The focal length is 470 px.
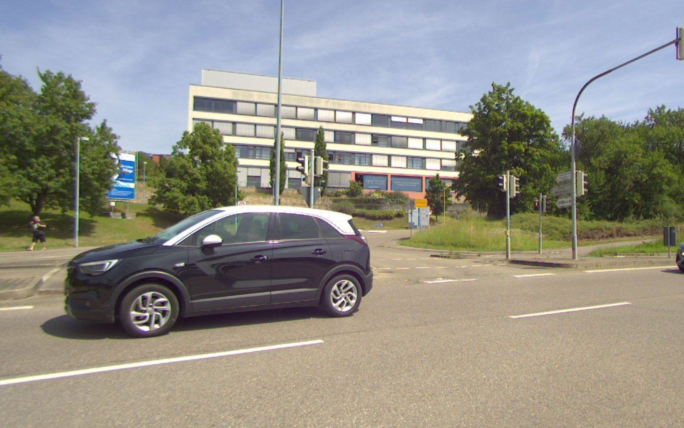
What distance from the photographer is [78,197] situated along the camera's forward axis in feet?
108

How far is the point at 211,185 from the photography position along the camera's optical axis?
46.6m

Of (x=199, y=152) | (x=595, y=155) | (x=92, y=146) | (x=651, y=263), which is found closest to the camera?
(x=651, y=263)

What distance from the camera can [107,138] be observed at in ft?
115

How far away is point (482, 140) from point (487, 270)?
31361 millimetres

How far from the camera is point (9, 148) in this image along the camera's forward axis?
100ft

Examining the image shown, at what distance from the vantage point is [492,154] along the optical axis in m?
43.8

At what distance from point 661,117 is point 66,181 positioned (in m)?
51.7

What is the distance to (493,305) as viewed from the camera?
757 centimetres

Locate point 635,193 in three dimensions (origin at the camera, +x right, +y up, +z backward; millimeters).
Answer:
(24645, 1663, -38328)

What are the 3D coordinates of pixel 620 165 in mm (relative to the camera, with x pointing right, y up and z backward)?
(23916, 3977, -39179)

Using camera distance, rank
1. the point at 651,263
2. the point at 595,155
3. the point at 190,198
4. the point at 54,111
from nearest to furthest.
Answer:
the point at 651,263
the point at 54,111
the point at 595,155
the point at 190,198

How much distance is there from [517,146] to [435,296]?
34.9 meters

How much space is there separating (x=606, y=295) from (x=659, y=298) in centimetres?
87

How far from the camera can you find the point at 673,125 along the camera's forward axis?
41798mm

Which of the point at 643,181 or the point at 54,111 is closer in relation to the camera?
the point at 54,111

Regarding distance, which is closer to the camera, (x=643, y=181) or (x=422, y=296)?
(x=422, y=296)

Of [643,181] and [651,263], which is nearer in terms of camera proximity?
[651,263]

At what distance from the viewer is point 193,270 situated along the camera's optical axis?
600 centimetres

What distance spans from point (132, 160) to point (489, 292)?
44.1 m

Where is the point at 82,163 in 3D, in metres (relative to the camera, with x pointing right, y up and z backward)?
(-16.94, 3.20, -32.23)

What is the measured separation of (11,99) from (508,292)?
3569 centimetres

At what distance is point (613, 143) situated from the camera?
4101 centimetres
